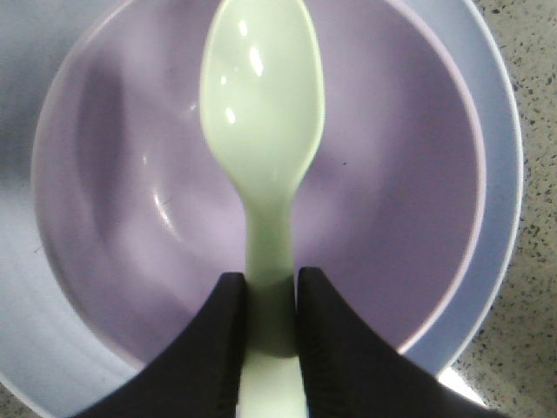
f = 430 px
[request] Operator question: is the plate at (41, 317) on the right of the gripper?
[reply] No.
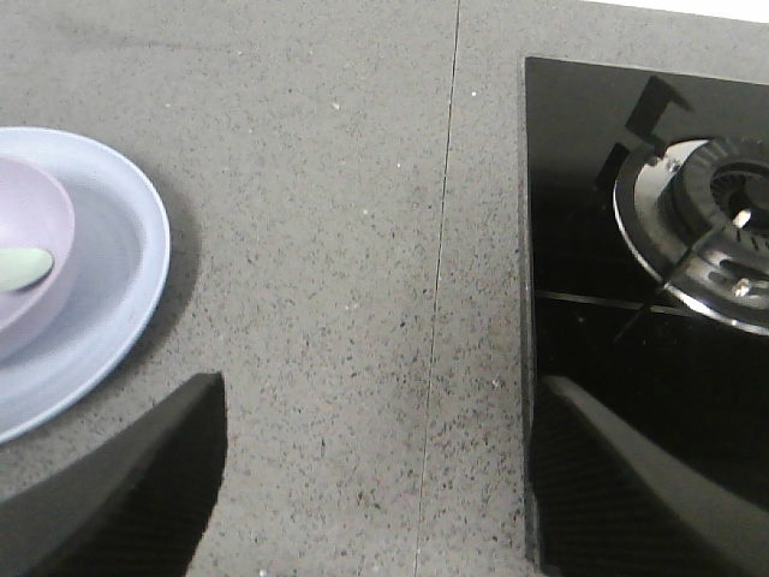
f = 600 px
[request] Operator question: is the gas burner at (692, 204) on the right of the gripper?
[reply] Yes.
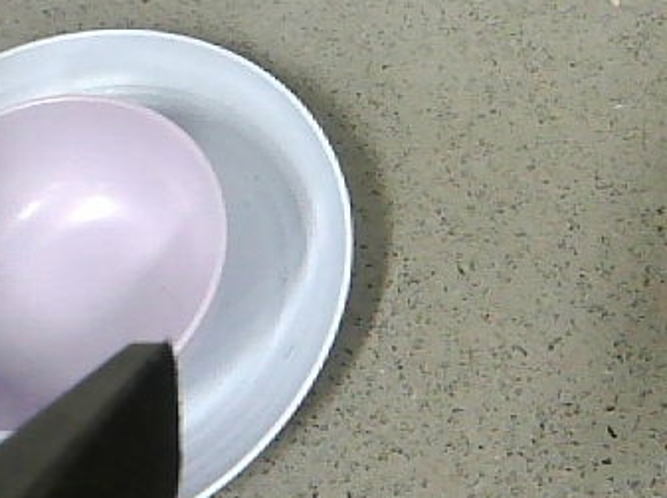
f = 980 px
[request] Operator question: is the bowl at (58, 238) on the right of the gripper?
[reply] No.
